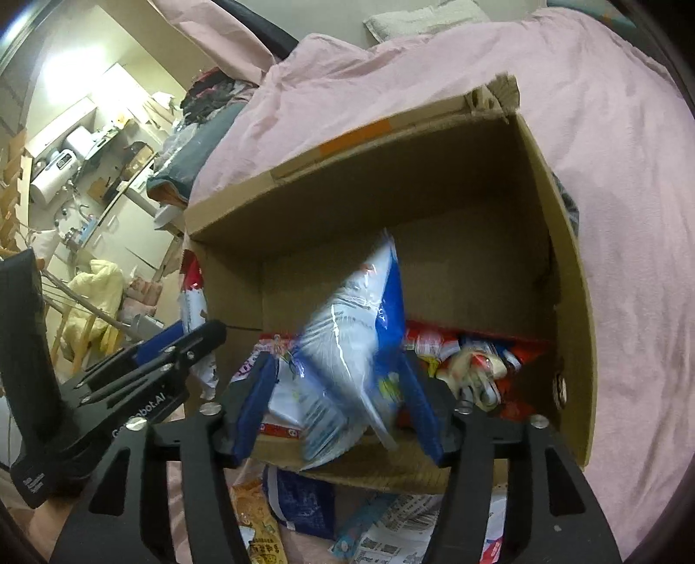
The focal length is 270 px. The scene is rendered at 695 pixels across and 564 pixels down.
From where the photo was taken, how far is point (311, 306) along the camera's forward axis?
0.859ft

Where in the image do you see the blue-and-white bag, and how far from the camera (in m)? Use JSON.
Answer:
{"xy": [352, 343], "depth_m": 0.116}

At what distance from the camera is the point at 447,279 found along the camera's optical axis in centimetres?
19.9

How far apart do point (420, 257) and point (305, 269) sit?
119mm

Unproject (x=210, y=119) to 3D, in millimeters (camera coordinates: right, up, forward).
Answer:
(-406, 546, 662)

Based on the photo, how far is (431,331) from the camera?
143mm

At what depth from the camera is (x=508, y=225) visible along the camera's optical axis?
178mm

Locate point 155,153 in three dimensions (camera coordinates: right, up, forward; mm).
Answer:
(-1952, 1458, 2127)

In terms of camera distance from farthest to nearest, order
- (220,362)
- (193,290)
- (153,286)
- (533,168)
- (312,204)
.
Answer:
(153,286) → (220,362) → (312,204) → (193,290) → (533,168)

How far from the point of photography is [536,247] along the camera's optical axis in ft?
0.446

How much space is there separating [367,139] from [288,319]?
0.233 metres

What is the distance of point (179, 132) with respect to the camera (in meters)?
0.700

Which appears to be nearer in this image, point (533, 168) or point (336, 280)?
point (533, 168)

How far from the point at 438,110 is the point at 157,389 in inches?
13.76

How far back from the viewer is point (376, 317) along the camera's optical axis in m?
0.124

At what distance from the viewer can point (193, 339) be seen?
14.6 cm

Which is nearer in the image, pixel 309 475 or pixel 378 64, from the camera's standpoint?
pixel 309 475

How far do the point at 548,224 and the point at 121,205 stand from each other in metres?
2.836
